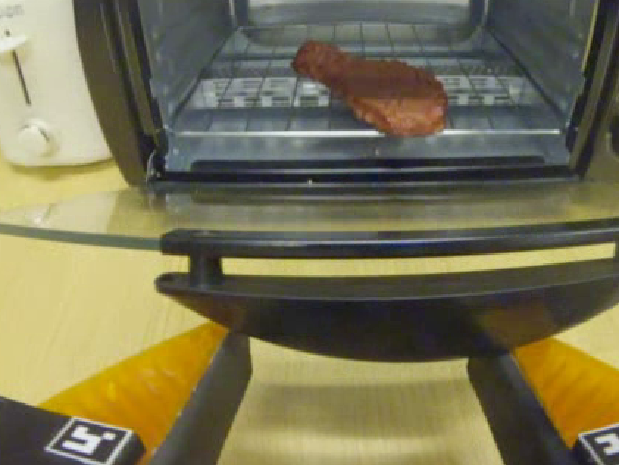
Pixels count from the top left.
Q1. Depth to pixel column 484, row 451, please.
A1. 0.17 m

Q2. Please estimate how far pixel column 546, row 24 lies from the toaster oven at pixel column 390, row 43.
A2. 0.16 m

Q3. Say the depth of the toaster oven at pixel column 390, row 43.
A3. 0.39 m

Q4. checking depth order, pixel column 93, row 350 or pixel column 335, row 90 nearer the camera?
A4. pixel column 93, row 350

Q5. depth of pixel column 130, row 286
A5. 0.25 m

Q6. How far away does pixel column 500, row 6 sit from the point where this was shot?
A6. 0.34 m

